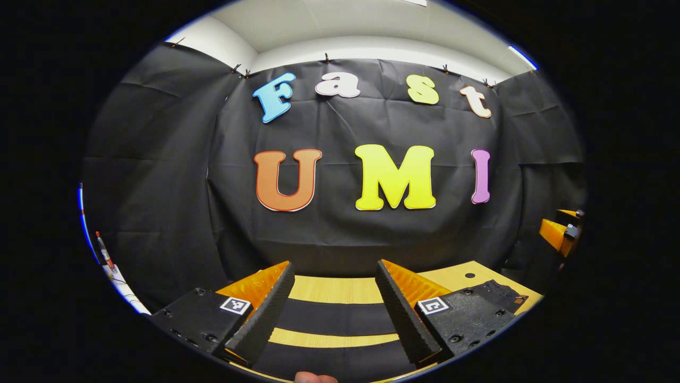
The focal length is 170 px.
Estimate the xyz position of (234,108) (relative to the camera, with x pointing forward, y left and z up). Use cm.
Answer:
(70.8, 59.5, 55.6)

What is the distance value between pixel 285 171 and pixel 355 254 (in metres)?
0.501

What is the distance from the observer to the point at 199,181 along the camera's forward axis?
0.628 metres

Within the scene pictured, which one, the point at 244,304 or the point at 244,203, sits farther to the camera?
the point at 244,203

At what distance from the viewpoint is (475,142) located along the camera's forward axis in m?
0.622

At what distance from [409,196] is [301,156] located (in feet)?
1.633

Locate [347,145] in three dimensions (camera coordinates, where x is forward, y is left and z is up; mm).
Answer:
(692, -36, 237)

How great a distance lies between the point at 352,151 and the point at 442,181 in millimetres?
436

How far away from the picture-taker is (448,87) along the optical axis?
650 mm

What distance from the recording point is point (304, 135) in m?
0.720

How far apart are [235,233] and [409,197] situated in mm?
835

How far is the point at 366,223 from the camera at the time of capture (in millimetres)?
666

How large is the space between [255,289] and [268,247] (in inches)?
26.93

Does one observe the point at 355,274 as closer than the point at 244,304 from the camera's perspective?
No

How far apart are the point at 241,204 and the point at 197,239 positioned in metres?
0.325

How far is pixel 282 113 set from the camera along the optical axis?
2.405ft

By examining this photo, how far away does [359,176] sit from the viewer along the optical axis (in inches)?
27.08

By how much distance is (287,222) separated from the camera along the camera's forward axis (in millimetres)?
698

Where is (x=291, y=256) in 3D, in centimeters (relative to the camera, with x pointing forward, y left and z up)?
(68.5, 21.1, -30.6)

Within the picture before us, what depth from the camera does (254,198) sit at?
0.711 m

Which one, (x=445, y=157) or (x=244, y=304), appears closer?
(x=244, y=304)
